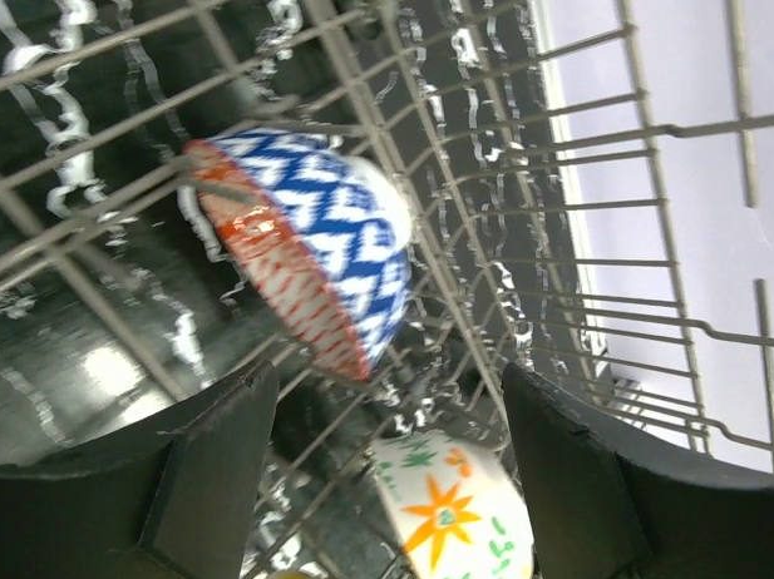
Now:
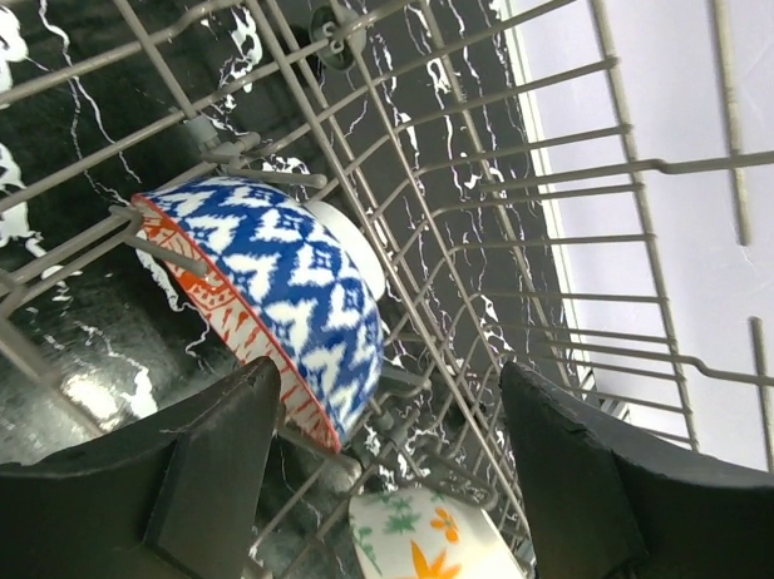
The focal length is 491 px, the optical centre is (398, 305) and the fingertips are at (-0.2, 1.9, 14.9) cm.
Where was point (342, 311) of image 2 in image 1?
[373, 246]
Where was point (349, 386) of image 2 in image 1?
[377, 316]
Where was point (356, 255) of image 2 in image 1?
[386, 201]
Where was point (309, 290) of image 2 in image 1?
[344, 225]
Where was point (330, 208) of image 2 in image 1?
[363, 161]
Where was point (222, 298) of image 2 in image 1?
[257, 249]
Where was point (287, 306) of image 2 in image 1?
[326, 237]
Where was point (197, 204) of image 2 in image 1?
[248, 147]
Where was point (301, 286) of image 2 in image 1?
[338, 221]
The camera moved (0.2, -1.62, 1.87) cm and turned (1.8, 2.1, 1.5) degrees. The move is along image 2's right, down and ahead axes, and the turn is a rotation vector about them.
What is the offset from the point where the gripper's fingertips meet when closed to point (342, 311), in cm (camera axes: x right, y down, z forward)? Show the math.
Match in image 1: (373, 246)
Lens distortion: small
Without the rotation = (373, 246) rotated by (-1.8, -2.1, -1.5) degrees = (354, 262)
Shift in y = 262 - 311 = -49 px
Pixels from centre = 262 - 305 = -43 px
Depth = (focal length × move down - pixels from centre × move ahead) / shift = (491 × (-1.62) - (-43) × 1.87) / (-49) = (-795.42 - (-80.41)) / (-49) = -715.01 / (-49) = 14.6 cm
Right of the camera = (x - centre x) × depth / focal length = (342 - 398) × 14.6 / 491 = -1.7 cm
Down from the camera = (y - centre y) × depth / focal length = (311 - 305) × 14.6 / 491 = 0.2 cm
Offset = (right, down, depth) - fingertips = (-1.7, 0.2, 14.6) - (-0.2, 1.9, 14.9) = (-1.5, -1.7, -0.3) cm
Between the fingers? maybe
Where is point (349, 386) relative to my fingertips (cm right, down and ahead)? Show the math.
Match in image 1: (377, 316)
Lens distortion: small
Without the rotation = (377, 316) rotated by (-1.8, -2.1, -1.5) degrees = (359, 332)
Shift in y = 332 - 386 = -54 px
Pixels from centre = 332 - 305 = 27 px
Depth = (focal length × move down - pixels from centre × move ahead) / shift = (491 × (-1.62) - 27 × 1.87) / (-54) = (-795.42 - 50.49) / (-54) = -845.91 / (-54) = 15.7 cm
Right of the camera = (x - centre x) × depth / focal length = (349 - 398) × 15.7 / 491 = -1.6 cm
Down from the camera = (y - centre y) × depth / focal length = (386 - 305) × 15.7 / 491 = 2.6 cm
Offset = (right, down, depth) - fingertips = (-1.6, 2.6, 15.7) - (-0.2, 1.9, 14.9) = (-1.4, 0.7, 0.8) cm
Between the fingers? maybe
